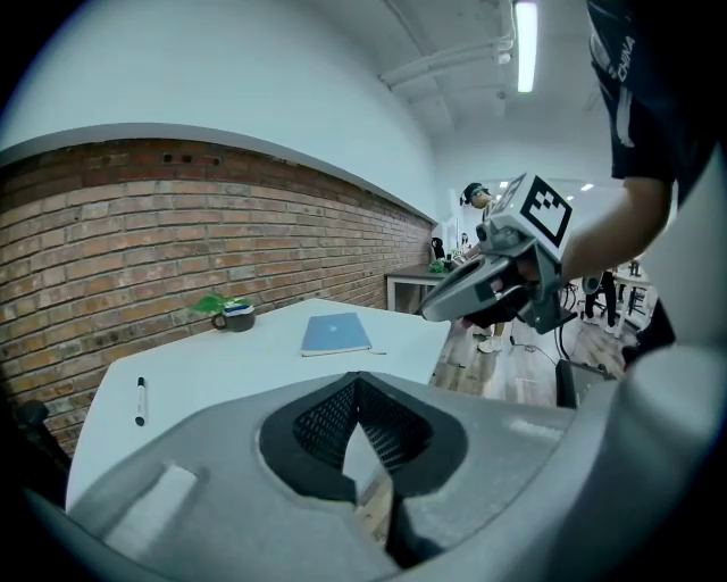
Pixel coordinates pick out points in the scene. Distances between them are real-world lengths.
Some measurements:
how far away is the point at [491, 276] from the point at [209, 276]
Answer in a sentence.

I'd say 78.7 cm.

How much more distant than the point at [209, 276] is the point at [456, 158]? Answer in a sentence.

My estimate is 179.5 cm.

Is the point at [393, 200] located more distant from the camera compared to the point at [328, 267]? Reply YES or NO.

YES

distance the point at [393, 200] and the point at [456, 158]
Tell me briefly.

~212.0 cm

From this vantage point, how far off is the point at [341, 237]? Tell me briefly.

Estimated at 108.4 cm.

